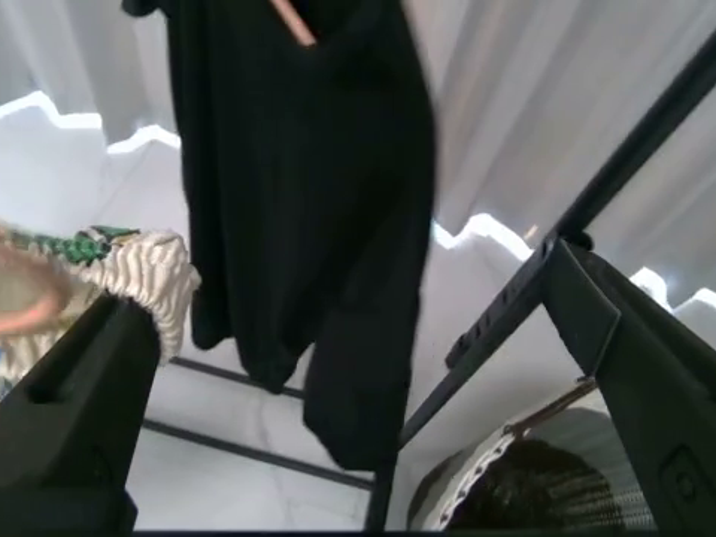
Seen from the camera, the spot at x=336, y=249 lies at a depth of 274 millimetres.
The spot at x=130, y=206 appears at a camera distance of 1252 millimetres.
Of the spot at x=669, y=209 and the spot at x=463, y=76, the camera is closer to the spot at x=463, y=76.
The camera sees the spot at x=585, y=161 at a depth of 1080 millimetres.
